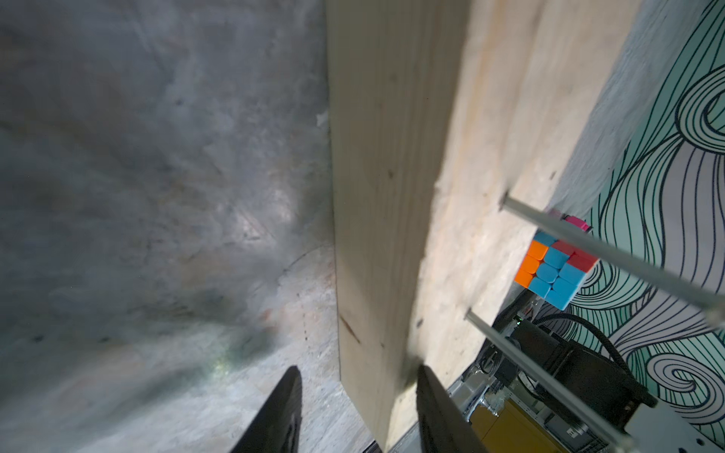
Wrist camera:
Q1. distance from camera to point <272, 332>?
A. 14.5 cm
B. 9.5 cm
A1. B

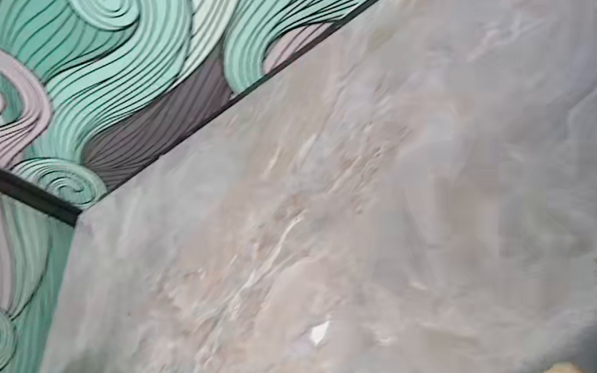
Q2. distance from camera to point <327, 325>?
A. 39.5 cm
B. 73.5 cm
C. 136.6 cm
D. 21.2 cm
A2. A

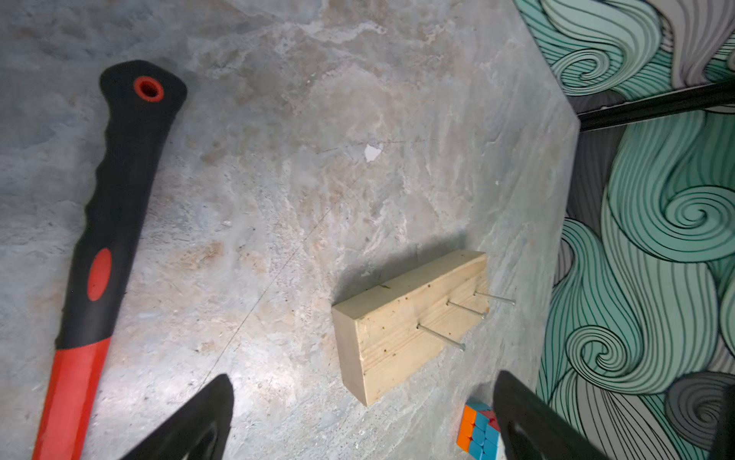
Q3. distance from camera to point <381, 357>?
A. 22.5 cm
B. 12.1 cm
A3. A

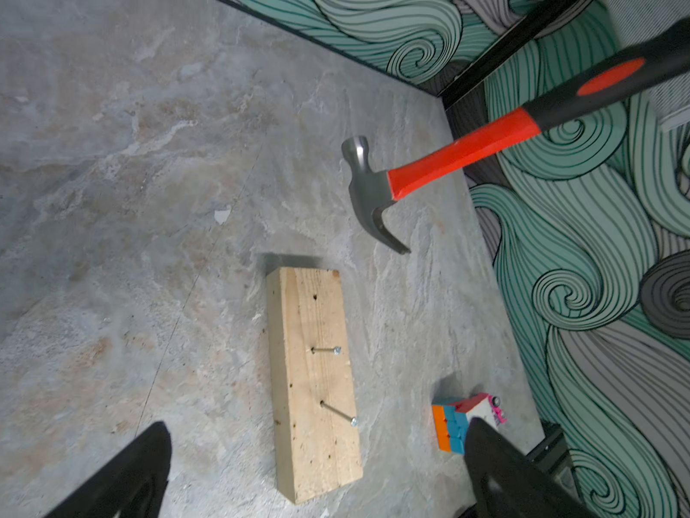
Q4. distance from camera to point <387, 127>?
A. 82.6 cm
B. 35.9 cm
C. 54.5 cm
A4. C

